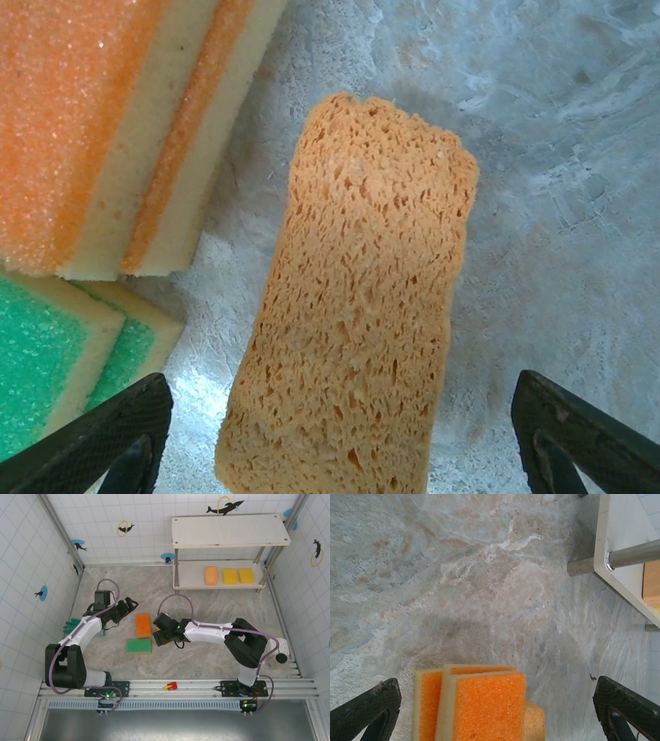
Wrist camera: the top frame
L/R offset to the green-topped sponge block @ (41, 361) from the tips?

0.076m left

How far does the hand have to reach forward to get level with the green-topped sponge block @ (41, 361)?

about 0.007m

